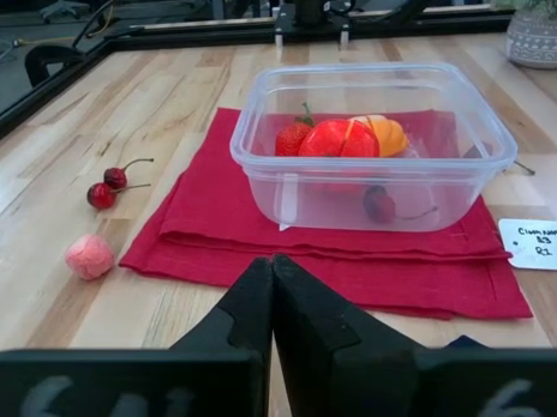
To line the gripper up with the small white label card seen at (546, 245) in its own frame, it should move 20.0 cm right and 5.8 cm down.
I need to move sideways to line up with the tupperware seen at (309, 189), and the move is 4.1 cm right.
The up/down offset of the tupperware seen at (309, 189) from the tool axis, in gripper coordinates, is 2.4 cm down.
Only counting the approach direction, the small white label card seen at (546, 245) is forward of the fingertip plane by 13.7 cm.
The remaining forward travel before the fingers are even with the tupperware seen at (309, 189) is 15.3 cm.
